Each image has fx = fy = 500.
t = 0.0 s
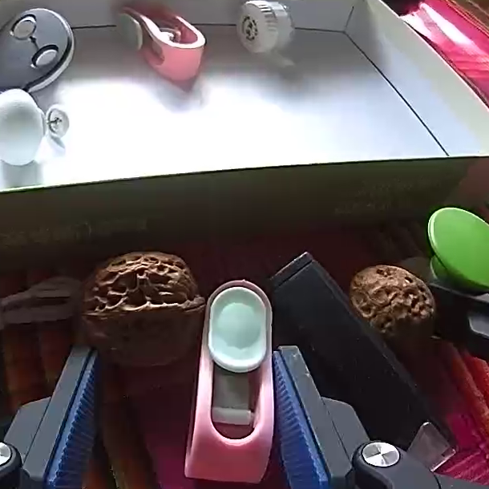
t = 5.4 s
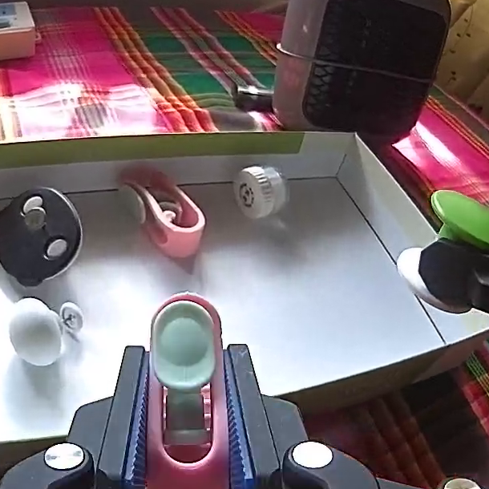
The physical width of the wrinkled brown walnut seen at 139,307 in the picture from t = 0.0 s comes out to 0.03 m.
